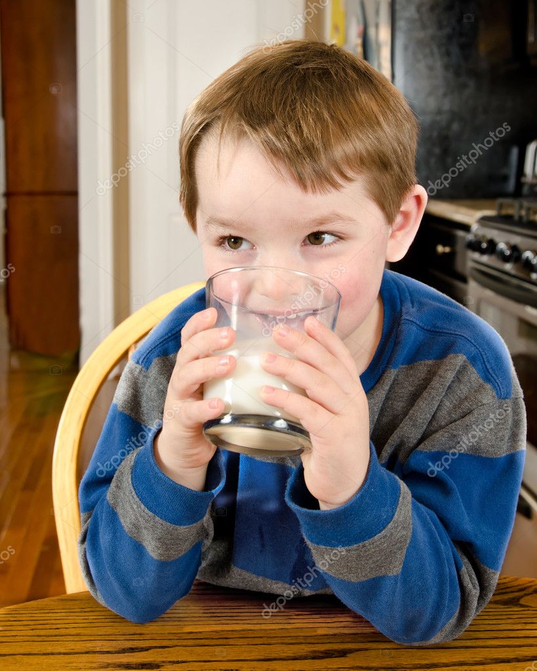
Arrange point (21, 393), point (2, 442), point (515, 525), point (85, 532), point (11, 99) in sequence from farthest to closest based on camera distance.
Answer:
point (11, 99) > point (21, 393) > point (2, 442) > point (515, 525) > point (85, 532)

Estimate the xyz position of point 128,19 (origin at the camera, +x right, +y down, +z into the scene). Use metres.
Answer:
(-0.79, -1.78, 4.33)

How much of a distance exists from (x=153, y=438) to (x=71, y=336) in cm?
463

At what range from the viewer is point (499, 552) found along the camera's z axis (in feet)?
2.38

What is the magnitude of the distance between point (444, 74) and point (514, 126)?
397 millimetres

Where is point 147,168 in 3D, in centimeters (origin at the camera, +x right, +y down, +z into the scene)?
(-70, -97, 448)

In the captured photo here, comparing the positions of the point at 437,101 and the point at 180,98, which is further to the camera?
the point at 180,98

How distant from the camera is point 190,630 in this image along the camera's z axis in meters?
0.60

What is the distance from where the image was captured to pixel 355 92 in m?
0.77

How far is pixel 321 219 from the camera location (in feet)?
2.31

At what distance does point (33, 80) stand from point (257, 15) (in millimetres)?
1609

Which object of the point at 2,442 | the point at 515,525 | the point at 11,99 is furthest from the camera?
the point at 11,99

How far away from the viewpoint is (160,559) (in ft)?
2.32

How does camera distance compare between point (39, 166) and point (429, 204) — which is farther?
point (39, 166)

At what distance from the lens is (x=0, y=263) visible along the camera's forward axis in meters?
7.52

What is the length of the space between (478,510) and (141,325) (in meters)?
0.53

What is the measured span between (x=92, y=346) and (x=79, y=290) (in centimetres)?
54

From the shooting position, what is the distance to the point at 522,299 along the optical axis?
2.29 metres

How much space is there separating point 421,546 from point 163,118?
4.08m

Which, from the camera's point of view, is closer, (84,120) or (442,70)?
(442,70)

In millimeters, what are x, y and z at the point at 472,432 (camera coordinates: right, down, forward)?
(205, 97, 772)

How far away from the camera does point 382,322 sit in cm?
93

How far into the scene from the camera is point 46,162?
5.03m
